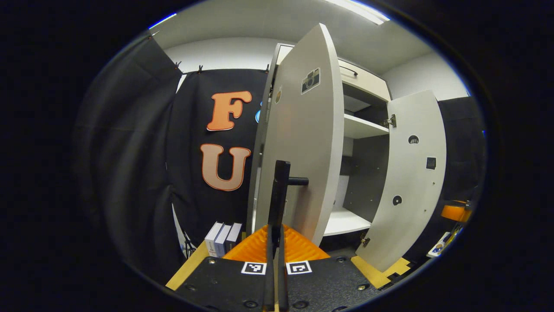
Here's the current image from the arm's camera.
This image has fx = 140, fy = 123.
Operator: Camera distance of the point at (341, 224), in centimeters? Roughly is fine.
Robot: approx. 46 centimeters
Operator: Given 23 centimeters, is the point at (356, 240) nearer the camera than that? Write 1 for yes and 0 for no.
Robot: 0
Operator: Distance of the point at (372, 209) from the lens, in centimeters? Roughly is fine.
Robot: approx. 46 centimeters
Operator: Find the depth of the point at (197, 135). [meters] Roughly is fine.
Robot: approx. 0.80 meters
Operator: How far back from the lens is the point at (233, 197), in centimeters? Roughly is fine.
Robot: approx. 84 centimeters
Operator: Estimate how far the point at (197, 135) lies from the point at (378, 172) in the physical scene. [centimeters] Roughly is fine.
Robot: approx. 104 centimeters
